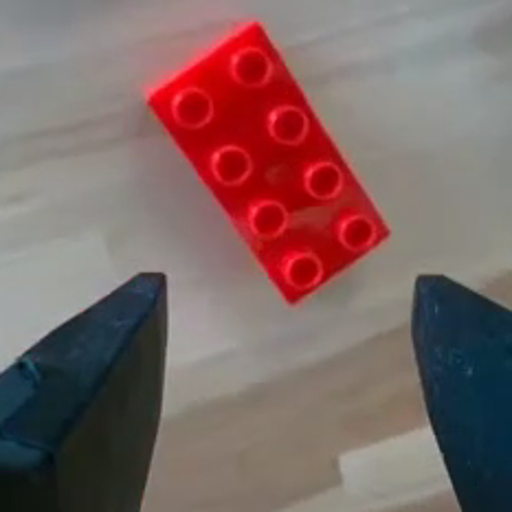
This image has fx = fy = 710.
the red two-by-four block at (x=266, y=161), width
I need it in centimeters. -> 3.1 centimeters
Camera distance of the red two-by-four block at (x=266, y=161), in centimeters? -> 17.1 centimeters
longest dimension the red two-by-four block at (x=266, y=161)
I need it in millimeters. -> 64 millimeters
